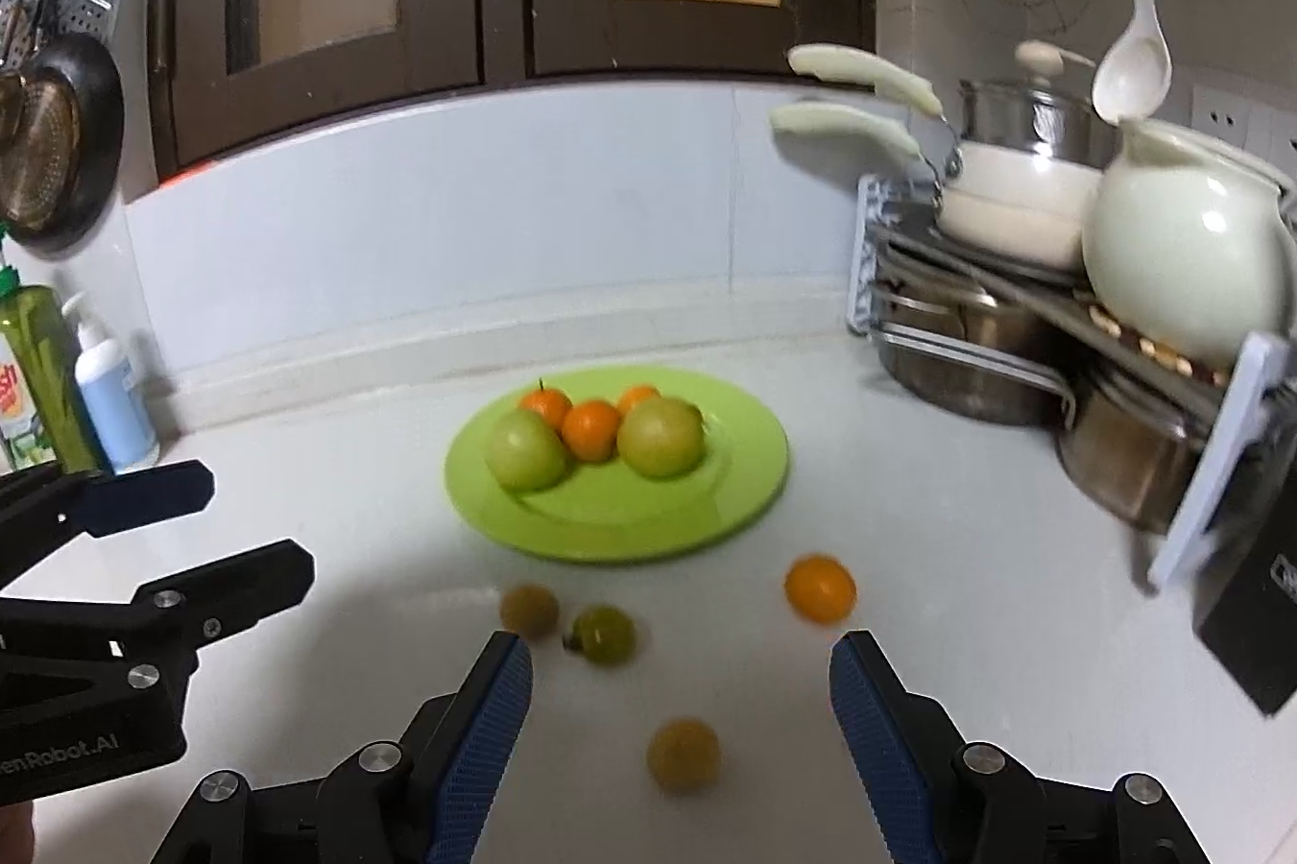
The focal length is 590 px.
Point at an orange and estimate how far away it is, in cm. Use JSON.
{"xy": [818, 585], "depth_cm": 26.4}
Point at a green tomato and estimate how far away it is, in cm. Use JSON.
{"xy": [525, 455], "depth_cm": 33.3}
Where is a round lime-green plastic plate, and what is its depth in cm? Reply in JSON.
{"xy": [605, 511], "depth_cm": 34.1}
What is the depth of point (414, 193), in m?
0.42
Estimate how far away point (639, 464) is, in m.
0.35
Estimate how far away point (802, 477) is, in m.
0.38
